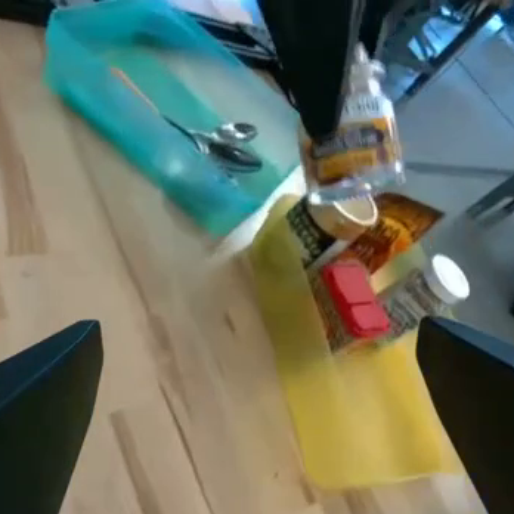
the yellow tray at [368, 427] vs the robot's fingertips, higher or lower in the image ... lower
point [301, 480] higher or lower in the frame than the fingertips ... lower
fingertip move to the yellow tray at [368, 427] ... right: 113 millimetres, down: 232 millimetres, forward: 256 millimetres
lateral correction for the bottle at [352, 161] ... right
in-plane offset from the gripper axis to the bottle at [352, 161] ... right: 38 millimetres, up: 26 millimetres
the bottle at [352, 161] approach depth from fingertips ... 98 millimetres
